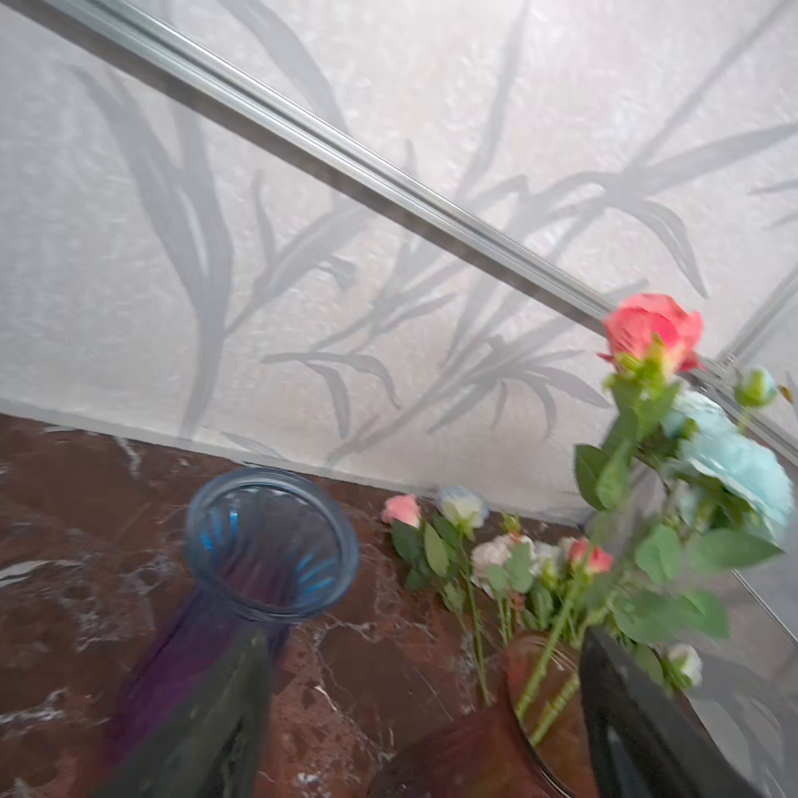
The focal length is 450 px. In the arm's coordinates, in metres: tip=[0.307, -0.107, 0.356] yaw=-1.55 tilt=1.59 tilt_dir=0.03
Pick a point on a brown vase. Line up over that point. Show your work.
Brown vase: pixel (478, 747)
Going straight down, the gripper lands: below the picture
Gap right in the picture ≈ 0.149 m
Gap up in the picture ≈ 0.107 m
Picture right, in the arm's axes = (cos(yaw), sin(yaw)) = (cos(-1.55), sin(-1.55)) = (0.021, -1.000)
Picture up, in the arm's axes = (-sin(yaw), cos(yaw)) = (1.000, 0.021)
Move = gap right × picture right + gap up × picture up = 0.149 × (0.021, -1.000) + 0.107 × (1.000, 0.021) = (0.110, -0.147) m
New position = tip + move = (0.307, -0.107) + (0.110, -0.147) = (0.417, -0.254) m
Distance to move = √(0.110² + (-0.147)²) = 0.184 m
Already lined up (within 0.02 m)? 0.184 ≥ 0.02, so no
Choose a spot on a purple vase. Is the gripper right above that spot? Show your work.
Purple vase: pixel (270, 540)
Going straight down, the gripper lands: below the picture
Gap right in the picture ≈ -0.026 m
Gap up in the picture ≈ 0.172 m
Picture right, in the arm's axes = (cos(yaw), sin(yaw)) = (cos(-1.55), sin(-1.55)) = (0.021, -1.000)
Picture up, in the arm's axes = (-sin(yaw), cos(yaw)) = (1.000, 0.021)
Move = gap right × picture right + gap up × picture up = -0.026 × (0.021, -1.000) + 0.172 × (1.000, 0.021) = (0.171, 0.030) m
New position = tip + move = (0.307, -0.107) + (0.171, 0.030) = (0.478, -0.077) m
Distance to move = √(0.171² + 0.030²) = 0.174 m
Lined up (within 0.02 m)? 0.174 ≥ 0.02, so no
